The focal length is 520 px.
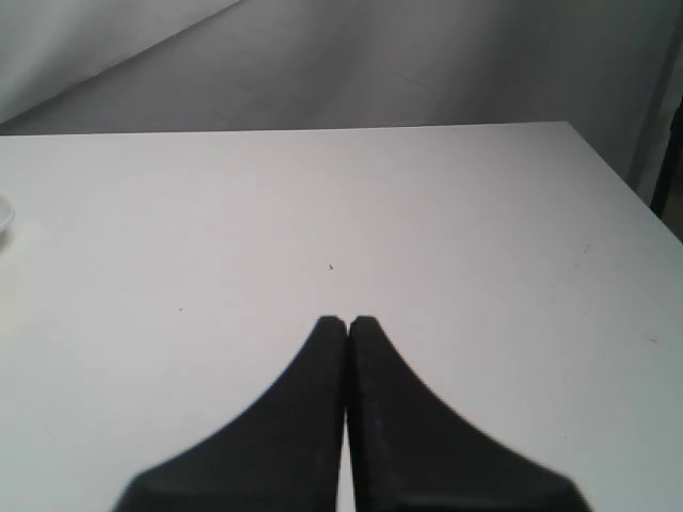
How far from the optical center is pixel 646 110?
3.202ft

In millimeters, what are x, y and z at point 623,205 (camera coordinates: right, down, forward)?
(285, -29, 533)

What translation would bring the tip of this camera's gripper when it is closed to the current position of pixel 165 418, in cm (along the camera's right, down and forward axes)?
(-10.6, 7.7, 19.9)

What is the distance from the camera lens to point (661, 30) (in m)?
0.898

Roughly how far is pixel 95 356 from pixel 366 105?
0.672 meters

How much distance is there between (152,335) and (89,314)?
2.24 inches

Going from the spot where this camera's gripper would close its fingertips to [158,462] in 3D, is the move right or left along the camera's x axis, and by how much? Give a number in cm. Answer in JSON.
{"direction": "left", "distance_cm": 10.3}

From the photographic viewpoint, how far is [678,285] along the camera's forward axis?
43.1 cm

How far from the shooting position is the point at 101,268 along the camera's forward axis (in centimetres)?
44.0

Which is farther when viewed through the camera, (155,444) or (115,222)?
(115,222)

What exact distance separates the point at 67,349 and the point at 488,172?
0.442 meters

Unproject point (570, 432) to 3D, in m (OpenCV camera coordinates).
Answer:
(0.137, 0.118, 0.316)

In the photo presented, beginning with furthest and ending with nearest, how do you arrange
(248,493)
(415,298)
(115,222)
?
(115,222)
(415,298)
(248,493)

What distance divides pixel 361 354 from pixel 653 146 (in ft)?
3.667

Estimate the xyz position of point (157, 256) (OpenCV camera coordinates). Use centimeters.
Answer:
(-15.7, 1.9, 45.3)

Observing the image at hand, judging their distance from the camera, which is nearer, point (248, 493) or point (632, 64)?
point (248, 493)

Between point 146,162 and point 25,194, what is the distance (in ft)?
0.410

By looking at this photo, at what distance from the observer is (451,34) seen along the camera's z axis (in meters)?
0.864

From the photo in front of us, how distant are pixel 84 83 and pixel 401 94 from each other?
0.521m

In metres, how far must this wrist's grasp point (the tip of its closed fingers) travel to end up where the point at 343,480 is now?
0.199

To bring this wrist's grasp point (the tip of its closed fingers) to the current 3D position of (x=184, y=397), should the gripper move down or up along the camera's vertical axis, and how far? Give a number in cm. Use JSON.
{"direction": "down", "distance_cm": 6.9}

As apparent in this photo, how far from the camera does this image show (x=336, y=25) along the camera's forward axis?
0.837 metres

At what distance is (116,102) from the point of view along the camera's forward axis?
34.62 inches

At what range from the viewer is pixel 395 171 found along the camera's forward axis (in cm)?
58.8

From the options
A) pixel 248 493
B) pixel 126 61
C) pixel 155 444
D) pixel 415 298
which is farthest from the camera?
pixel 126 61

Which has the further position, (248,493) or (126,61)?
(126,61)

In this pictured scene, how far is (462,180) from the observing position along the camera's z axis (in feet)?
1.873
